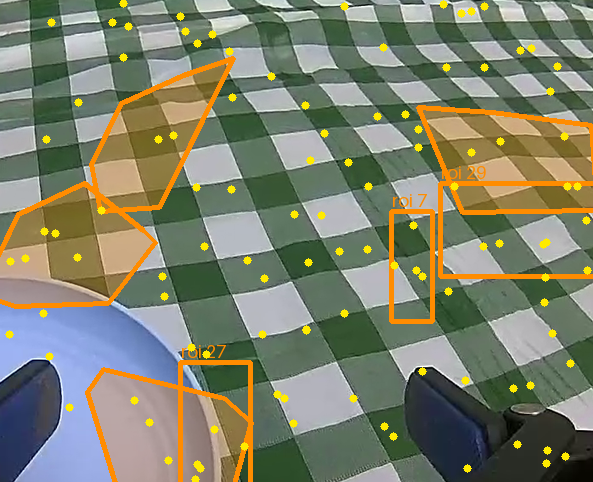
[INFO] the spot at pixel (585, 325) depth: 32 centimeters
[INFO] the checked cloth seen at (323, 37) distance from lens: 52 centimeters
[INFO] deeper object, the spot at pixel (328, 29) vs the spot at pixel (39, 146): the spot at pixel (328, 29)
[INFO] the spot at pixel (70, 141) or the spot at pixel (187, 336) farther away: the spot at pixel (70, 141)
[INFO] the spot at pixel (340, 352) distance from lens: 30 centimeters
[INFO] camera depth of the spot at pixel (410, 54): 53 centimeters
